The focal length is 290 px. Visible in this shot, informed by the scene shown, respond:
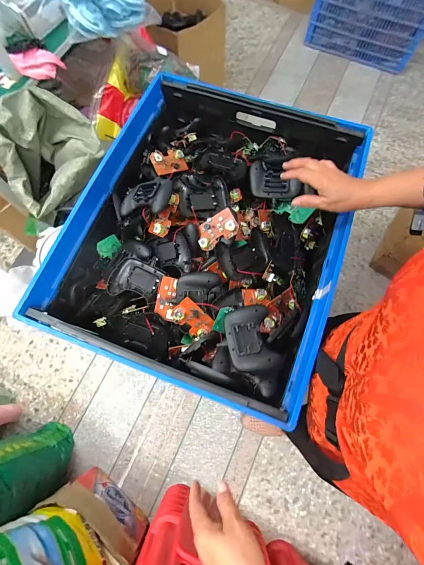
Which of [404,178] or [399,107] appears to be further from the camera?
[399,107]

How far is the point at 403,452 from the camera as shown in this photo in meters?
0.194

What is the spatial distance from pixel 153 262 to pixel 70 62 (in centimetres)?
194.6

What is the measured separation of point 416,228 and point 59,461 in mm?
1299

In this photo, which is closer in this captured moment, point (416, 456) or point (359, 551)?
point (416, 456)

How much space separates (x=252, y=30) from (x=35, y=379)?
2674 mm

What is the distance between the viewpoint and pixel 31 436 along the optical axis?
1103mm

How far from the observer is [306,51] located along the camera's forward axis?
2.115 m

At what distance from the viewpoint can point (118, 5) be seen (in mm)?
840

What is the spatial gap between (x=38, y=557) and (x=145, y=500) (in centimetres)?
51.5

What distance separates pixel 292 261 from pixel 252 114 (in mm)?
380

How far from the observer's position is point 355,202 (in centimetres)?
46.8

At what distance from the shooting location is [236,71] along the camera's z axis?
2.065m

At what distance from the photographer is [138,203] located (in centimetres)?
59.2

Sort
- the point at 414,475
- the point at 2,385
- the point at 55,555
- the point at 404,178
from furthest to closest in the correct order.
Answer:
1. the point at 2,385
2. the point at 55,555
3. the point at 404,178
4. the point at 414,475

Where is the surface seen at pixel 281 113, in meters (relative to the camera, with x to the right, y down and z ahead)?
(0.160, -0.391, 0.659)

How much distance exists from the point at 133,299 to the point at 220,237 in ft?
0.773

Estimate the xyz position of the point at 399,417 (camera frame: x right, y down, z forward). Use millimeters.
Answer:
(133, 96, 203)

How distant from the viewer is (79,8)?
82.9 cm

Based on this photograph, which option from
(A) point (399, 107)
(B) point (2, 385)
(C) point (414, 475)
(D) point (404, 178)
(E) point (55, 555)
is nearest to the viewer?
(C) point (414, 475)

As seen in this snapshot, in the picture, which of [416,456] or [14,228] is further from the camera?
[14,228]

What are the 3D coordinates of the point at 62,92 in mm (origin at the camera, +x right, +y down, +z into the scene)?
(-888, -1133, 1703)

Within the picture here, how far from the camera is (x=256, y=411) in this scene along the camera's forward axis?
1.495ft
